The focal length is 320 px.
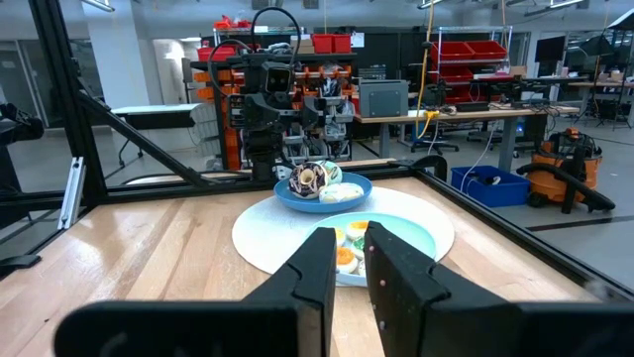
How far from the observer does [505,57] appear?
12.343 ft

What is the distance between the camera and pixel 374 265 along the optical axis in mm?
90

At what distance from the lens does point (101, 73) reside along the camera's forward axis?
4.527 m

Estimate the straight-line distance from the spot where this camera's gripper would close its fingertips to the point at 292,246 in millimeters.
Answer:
383

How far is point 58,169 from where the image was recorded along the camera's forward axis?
3.245m

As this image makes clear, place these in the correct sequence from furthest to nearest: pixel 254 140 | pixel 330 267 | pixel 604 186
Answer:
pixel 604 186 → pixel 254 140 → pixel 330 267

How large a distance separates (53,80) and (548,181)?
9.443ft

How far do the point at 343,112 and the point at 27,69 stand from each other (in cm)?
462.7

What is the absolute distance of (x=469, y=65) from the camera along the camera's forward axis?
3770 mm

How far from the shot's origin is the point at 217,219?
0.587 meters

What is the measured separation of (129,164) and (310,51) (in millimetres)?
2677

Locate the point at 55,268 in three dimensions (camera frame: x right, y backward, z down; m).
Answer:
(-0.374, -0.452, 0.124)

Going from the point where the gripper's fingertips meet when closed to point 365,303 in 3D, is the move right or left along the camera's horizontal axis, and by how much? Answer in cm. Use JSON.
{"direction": "right", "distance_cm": 4.1}

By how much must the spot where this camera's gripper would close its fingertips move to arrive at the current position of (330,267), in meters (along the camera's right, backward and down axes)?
(-0.008, 0.036, 0.001)

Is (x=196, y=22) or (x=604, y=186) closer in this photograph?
(x=604, y=186)

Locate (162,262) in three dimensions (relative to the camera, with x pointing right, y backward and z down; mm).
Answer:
(-224, -459, 117)

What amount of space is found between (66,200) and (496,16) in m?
5.524

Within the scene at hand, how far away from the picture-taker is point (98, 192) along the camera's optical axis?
67.5 centimetres

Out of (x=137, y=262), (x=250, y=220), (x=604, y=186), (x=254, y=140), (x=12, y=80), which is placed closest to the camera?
(x=137, y=262)

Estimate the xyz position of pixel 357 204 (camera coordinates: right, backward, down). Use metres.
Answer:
(0.071, -0.590, 0.044)

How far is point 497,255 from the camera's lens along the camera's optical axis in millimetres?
437

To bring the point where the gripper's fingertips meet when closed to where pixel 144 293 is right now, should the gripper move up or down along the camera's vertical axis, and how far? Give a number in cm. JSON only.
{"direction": "down", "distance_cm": 12.0}

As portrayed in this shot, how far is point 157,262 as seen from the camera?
18.10 inches

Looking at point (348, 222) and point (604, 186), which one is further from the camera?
point (604, 186)

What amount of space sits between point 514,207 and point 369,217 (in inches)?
96.10

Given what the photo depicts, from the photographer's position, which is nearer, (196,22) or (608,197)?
(608,197)

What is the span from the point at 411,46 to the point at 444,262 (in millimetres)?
3856
